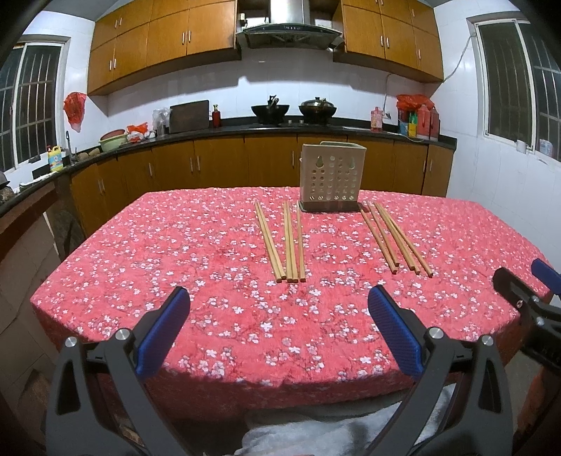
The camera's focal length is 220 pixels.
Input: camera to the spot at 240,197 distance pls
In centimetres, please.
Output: 52.6 centimetres or so.
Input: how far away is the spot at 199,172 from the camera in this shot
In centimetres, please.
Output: 149.6 centimetres or so.
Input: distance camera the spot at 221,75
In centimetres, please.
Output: It's 159.8 centimetres away.
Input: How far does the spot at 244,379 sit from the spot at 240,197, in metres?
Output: Roughly 0.434 metres in a straight line.
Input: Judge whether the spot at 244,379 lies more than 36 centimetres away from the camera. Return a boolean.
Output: False
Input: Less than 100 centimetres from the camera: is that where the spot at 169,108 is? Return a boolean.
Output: False
